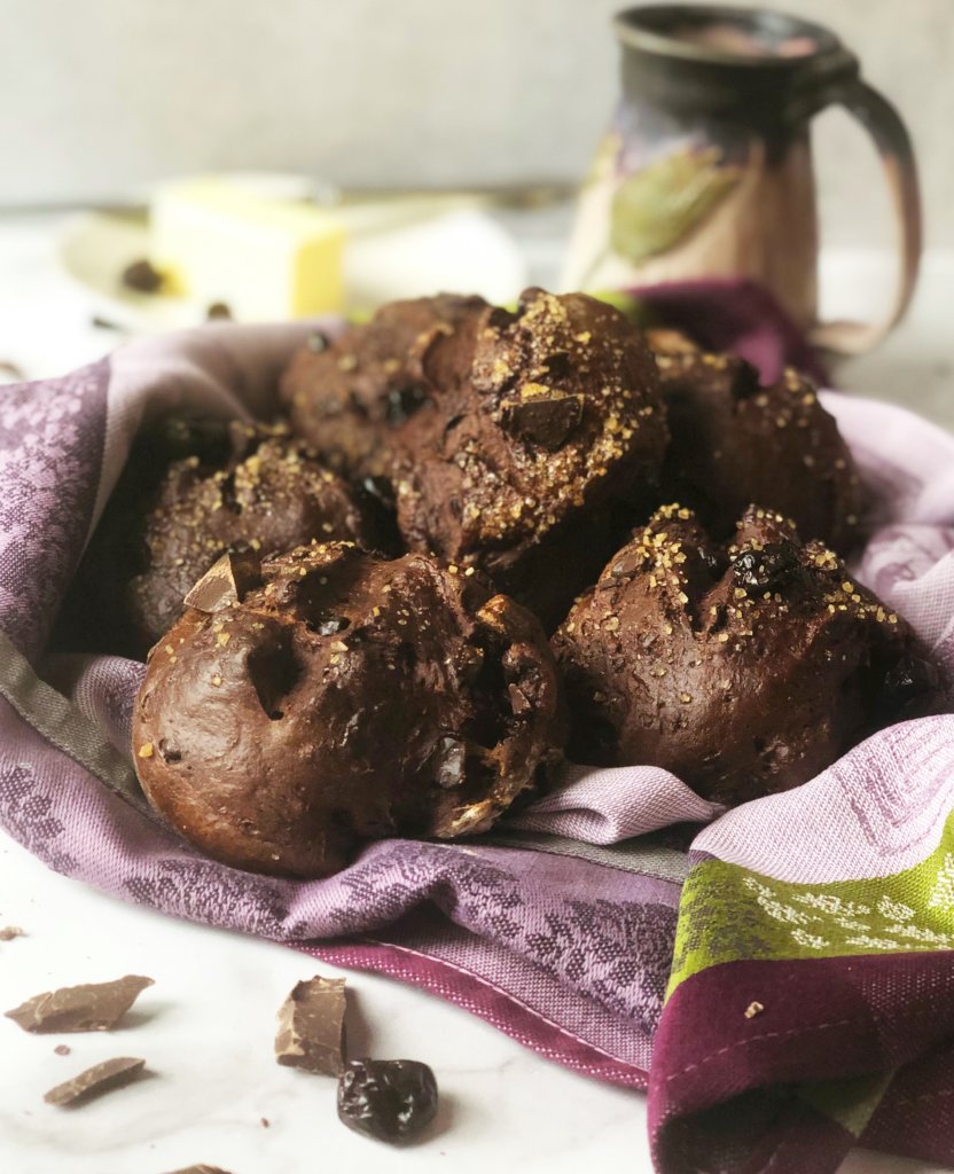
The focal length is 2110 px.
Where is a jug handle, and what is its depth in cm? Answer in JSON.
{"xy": [904, 210], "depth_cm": 66.2}
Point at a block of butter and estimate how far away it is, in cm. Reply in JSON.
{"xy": [245, 251], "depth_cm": 72.4}
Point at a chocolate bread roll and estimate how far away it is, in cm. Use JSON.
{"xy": [341, 707], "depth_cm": 45.0}
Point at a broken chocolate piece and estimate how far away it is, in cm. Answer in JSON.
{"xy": [313, 1026], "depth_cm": 43.6}
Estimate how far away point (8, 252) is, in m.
0.808
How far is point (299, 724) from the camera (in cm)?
44.9
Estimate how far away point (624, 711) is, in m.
0.475
